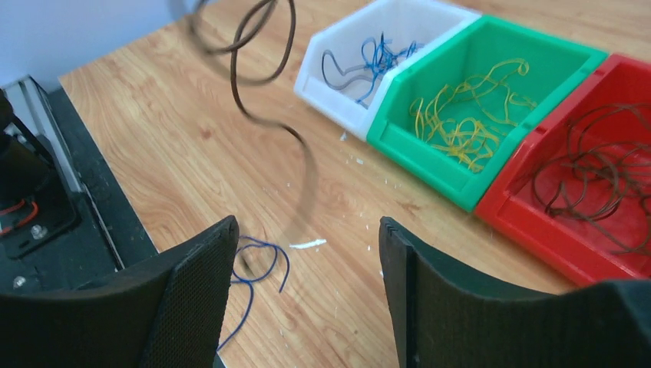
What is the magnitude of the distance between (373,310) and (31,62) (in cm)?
69.8

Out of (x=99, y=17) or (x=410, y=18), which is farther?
(x=99, y=17)

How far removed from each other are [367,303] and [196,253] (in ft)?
0.636

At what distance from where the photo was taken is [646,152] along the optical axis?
0.294 metres

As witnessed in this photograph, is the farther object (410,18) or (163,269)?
(410,18)

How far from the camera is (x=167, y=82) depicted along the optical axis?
19.73 inches

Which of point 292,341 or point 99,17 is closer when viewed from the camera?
point 292,341

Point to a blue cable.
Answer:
(259, 264)

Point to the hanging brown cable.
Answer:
(234, 73)

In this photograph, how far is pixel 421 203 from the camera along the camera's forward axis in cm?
30.8

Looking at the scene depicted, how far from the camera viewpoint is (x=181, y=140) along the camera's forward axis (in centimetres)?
41.5

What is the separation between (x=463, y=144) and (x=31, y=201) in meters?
0.473

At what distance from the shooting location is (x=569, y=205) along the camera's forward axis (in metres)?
0.277

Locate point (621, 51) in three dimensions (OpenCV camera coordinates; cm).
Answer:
(36.2, -15.8, 39.7)

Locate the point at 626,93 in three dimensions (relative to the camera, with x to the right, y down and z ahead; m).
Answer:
(0.259, -0.076, 0.279)

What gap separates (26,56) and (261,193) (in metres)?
0.541

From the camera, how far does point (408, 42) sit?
42.6cm

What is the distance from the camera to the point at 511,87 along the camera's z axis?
35.6 centimetres

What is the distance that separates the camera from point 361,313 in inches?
10.10
